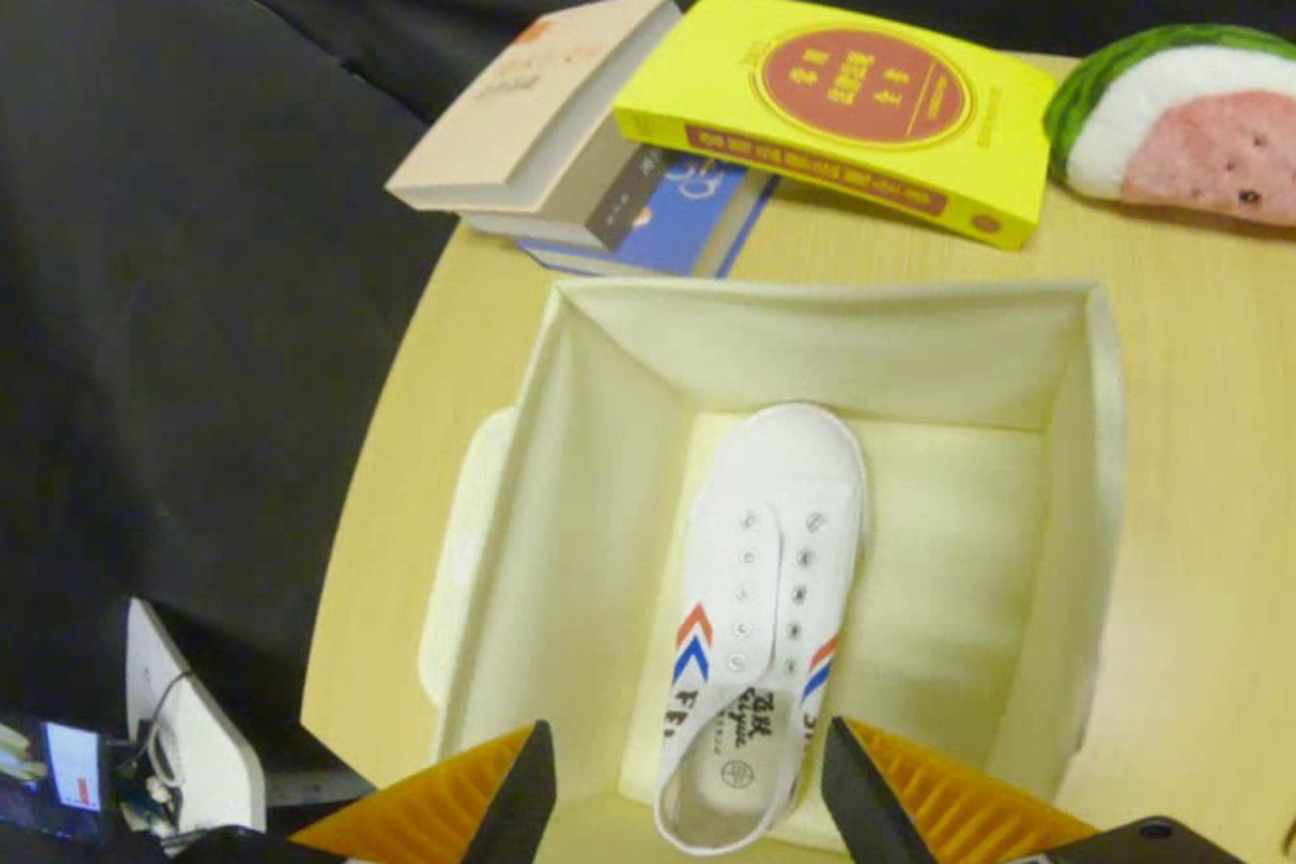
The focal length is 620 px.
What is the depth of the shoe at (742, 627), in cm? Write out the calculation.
True size ~ 6.9 cm
Endpoints: (677, 617), (835, 642)
Size in the image = sqrt((835 - 677)**2 + (642 - 617)**2) = 160 px
Distance = focal length * true size / size in the image = 620 * 6.9 / 160 = 26.7 cm
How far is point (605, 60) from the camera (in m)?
0.341
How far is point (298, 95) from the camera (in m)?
0.522
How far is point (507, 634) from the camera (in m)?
0.208
